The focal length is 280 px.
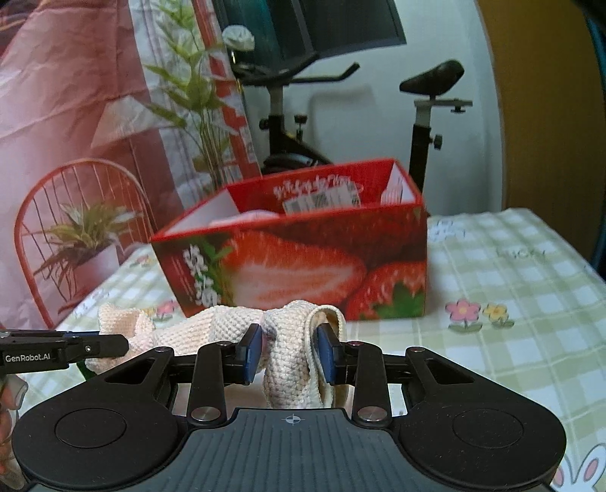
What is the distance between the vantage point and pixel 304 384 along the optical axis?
11.6 cm

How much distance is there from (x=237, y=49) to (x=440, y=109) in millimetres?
1118

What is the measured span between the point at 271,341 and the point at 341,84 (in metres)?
1.323

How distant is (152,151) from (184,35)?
470 mm

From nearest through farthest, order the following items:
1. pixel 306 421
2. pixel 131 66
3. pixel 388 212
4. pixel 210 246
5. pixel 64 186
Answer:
1. pixel 306 421
2. pixel 388 212
3. pixel 210 246
4. pixel 64 186
5. pixel 131 66

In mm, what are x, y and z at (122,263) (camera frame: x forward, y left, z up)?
(686, 463, 3)

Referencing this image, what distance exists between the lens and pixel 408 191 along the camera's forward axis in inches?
10.87

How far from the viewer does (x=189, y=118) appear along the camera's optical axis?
79.9 centimetres

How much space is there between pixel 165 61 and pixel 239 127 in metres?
0.398

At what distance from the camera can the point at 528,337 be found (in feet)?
0.656

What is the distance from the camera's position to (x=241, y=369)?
0.087 m

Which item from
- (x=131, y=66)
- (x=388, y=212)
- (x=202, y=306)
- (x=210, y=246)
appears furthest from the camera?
(x=131, y=66)

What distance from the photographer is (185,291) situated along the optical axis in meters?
0.343

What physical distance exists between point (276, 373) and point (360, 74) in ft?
4.323

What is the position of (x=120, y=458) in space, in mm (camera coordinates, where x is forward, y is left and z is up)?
(37, 32, -37)

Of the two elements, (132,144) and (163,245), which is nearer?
(163,245)

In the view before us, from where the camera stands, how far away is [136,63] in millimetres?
591

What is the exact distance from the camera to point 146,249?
0.701 metres

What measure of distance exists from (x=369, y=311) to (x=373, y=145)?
43.61 inches

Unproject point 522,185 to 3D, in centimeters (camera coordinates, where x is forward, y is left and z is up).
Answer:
(46.4, -52.9, 18.2)

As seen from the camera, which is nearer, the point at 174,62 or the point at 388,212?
the point at 388,212

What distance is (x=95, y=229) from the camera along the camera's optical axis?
60.5 centimetres

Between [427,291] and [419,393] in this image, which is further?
[427,291]
